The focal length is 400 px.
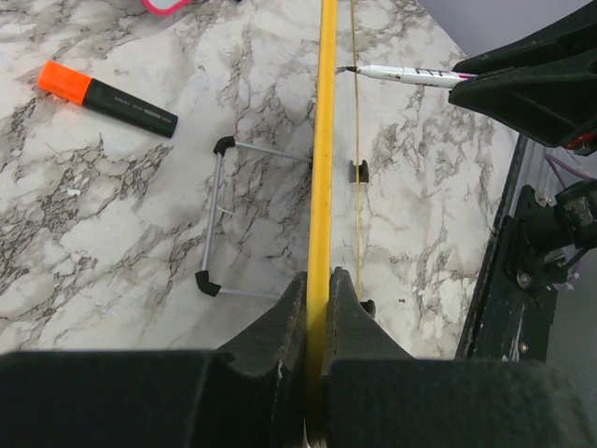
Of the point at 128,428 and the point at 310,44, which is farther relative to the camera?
the point at 310,44

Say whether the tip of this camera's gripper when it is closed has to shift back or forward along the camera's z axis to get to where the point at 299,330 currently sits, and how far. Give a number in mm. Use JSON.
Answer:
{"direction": "back", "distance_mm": 54}

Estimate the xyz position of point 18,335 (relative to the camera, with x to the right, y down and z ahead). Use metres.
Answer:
(-0.185, 0.074, 0.286)

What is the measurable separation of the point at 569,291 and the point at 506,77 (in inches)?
20.56

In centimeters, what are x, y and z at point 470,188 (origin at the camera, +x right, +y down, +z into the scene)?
(25.6, -5.3, 57.6)

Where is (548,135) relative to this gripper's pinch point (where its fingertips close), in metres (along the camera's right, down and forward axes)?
(0.156, -0.079, 0.099)

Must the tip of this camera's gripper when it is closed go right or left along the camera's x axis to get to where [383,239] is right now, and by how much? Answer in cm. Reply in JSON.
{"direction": "right", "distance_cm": 9.1}

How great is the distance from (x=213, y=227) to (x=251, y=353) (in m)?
0.30

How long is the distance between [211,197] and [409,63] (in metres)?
0.41

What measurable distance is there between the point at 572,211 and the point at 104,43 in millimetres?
570

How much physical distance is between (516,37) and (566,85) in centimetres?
58.8

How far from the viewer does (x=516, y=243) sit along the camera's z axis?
56.3cm

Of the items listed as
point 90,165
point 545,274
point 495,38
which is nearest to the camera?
point 90,165

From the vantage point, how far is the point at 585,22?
20.6 cm

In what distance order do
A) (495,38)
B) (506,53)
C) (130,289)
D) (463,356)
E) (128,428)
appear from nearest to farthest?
(128,428) < (506,53) < (130,289) < (463,356) < (495,38)

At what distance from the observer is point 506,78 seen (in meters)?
0.22

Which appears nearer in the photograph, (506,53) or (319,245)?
(319,245)

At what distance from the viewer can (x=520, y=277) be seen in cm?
54.0

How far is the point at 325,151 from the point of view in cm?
13.0

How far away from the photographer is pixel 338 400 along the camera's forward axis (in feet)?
0.10

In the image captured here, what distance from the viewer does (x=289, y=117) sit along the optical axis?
0.46 metres

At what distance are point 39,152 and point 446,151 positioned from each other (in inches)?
19.23

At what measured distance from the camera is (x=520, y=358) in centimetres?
48.9

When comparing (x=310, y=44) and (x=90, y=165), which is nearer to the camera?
(x=90, y=165)

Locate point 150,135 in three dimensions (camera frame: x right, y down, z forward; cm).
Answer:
(-13.2, -7.9, 37.9)

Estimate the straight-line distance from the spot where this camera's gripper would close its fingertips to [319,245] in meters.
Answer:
0.03

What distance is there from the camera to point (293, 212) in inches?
16.53
